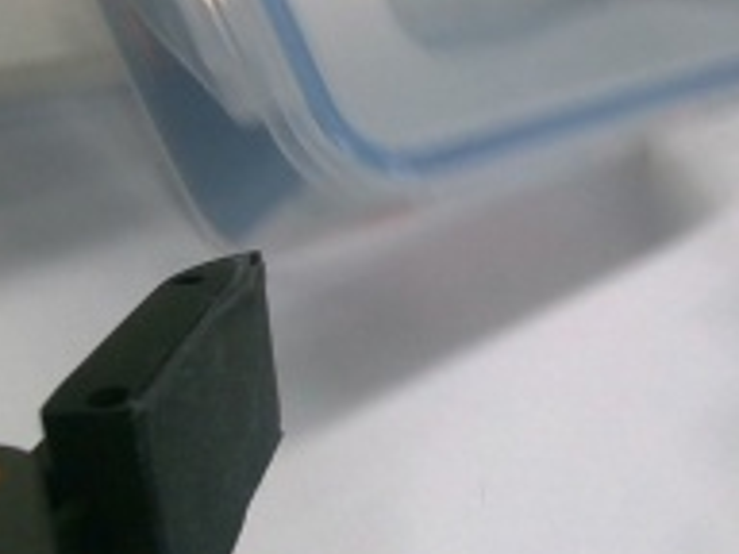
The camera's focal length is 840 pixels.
| camera range to pixel (590, 128) | 181mm. |
| depth at the container at pixel (433, 5) | 165mm. |
| distance camera to pixel (263, 321) | 109mm. |
| pixel (717, 32) camera distance | 219mm. |
| pixel (336, 36) z distance from camera | 150mm. |
| pixel (21, 394) depth | 168mm. |
